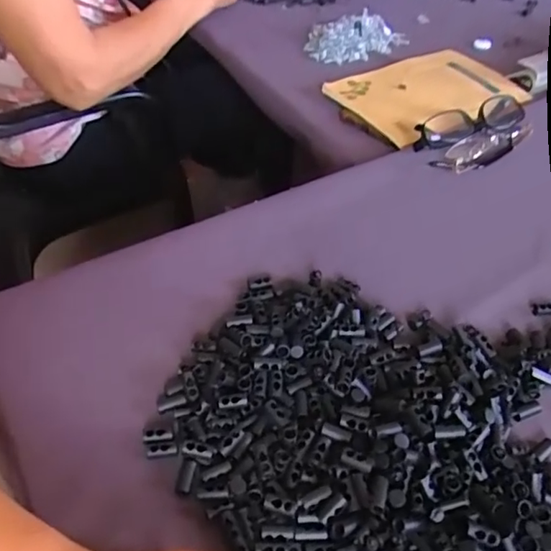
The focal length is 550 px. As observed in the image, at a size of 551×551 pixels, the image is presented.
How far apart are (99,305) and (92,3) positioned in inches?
19.10

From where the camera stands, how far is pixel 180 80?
0.894 metres

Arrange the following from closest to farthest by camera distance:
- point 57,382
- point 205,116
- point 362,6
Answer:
point 57,382, point 362,6, point 205,116

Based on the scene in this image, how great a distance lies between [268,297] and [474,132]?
0.966 ft

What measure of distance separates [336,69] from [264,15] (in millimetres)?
188

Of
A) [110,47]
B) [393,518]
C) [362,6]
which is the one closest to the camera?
[393,518]

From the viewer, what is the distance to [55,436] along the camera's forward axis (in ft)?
1.098

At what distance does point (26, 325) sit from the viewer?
38.5cm

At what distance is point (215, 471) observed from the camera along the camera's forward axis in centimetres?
32.1

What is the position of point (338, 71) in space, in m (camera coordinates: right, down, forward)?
(0.081, -0.262, 0.712)

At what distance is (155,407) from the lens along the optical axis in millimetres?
351

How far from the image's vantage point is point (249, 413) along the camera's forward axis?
1.145 ft

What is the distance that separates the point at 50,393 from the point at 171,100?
707mm

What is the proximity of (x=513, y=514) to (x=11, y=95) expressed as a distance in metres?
0.702

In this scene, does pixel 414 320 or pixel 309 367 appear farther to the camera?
pixel 414 320

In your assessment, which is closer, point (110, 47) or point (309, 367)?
point (309, 367)

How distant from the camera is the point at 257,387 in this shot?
351 millimetres

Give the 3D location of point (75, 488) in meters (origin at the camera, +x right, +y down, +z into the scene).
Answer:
(-0.113, 0.121, 0.315)

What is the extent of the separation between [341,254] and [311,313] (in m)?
0.111

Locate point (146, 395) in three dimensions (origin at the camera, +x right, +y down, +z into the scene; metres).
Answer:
(-0.083, 0.077, 0.357)

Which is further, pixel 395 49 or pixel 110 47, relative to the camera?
pixel 395 49

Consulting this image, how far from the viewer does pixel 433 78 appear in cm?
68.2

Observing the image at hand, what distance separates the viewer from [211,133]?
1.069 metres
